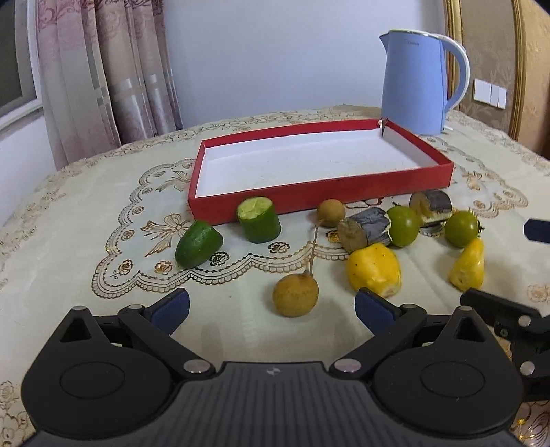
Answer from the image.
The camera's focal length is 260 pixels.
**Need depth of the surface at (x=286, y=96) from the camera. In centimetres, please. Reply in plain English.**
The surface at (x=286, y=96) has a depth from the camera of 111.0 cm.

**Is the surface at (x=255, y=285) more in the foreground than the surface at (x=221, y=218)? True or false?**
true

**Estimate depth: the surface at (x=418, y=339). In centimetres, please. Reply in plain English.**
The camera depth at the surface at (x=418, y=339) is 8.0 cm.

